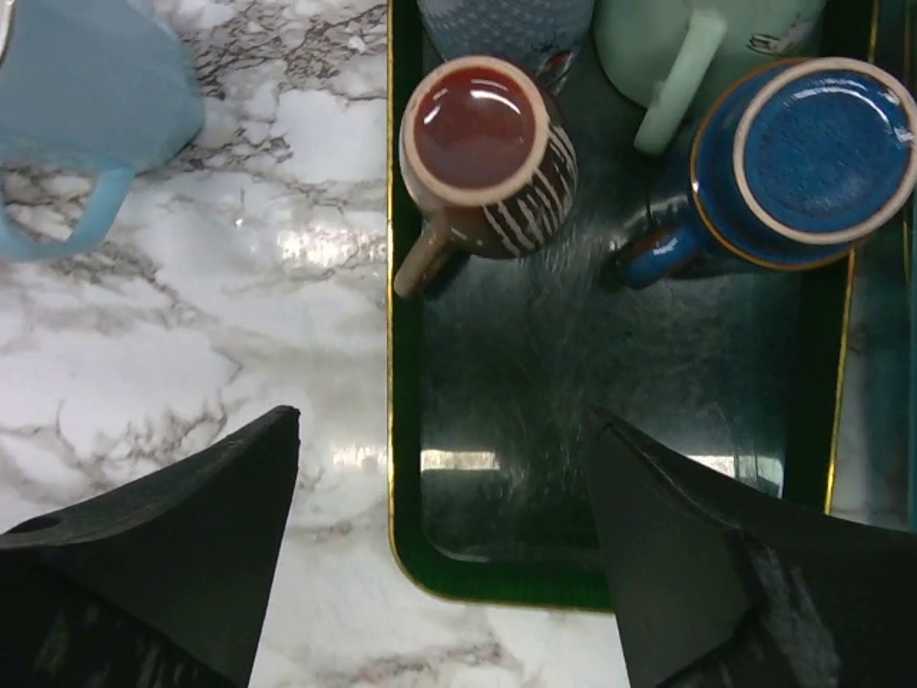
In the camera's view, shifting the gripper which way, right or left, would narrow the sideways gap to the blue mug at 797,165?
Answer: right
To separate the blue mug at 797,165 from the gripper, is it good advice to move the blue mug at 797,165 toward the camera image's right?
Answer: yes
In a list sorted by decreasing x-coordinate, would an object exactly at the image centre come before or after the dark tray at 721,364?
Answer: after
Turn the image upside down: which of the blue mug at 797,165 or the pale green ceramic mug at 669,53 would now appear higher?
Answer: the blue mug
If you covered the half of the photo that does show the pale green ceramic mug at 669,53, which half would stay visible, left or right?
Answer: left
